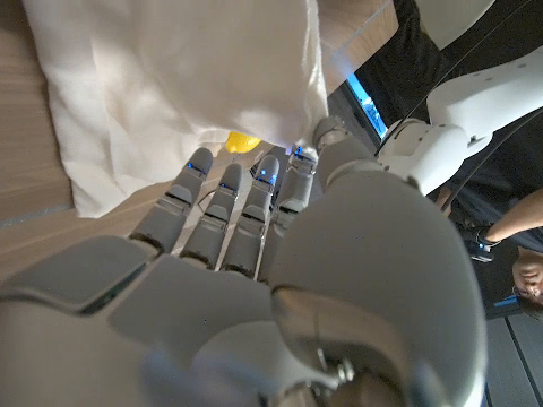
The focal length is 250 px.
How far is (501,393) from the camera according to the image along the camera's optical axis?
1.303 metres

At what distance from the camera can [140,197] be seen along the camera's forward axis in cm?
52.1

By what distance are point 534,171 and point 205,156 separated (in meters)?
1.096

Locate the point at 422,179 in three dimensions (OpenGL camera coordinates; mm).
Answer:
(185, 27, -314)

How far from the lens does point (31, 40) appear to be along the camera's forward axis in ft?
0.559

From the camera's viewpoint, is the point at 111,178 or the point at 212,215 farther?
the point at 111,178

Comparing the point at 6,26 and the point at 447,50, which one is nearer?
the point at 6,26

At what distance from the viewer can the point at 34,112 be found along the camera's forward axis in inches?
8.40

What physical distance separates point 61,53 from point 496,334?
7.341 feet

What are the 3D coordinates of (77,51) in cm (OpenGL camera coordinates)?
(-14.6, 10.6, -18.9)

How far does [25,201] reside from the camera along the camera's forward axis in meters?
0.301

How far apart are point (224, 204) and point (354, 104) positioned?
2.019 m

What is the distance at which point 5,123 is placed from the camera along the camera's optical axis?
0.674ft

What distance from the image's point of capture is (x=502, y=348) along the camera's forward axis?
58.28 inches

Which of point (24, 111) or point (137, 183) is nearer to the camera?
point (24, 111)

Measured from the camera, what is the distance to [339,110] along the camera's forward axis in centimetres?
195.7

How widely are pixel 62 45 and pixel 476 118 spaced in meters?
0.432
